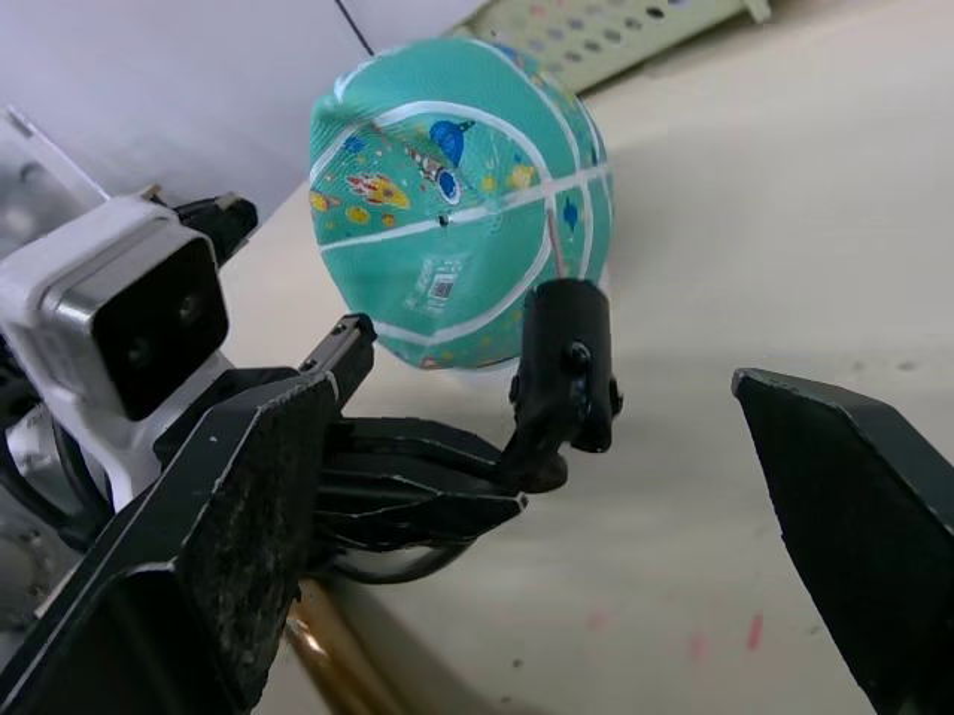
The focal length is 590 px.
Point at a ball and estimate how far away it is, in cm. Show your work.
Position in the image: (458, 164)
Edge pixels: (461, 39), (461, 367)
Size in the image = 367 - 39 = 328 px
Actual size ≈ 14.9 cm
Depth = focal length * actual size / size in the image = 590 * 14.9 / 328 = 26.8 cm
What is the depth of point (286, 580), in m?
0.078
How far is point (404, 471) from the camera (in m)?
0.144
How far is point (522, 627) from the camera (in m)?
0.226
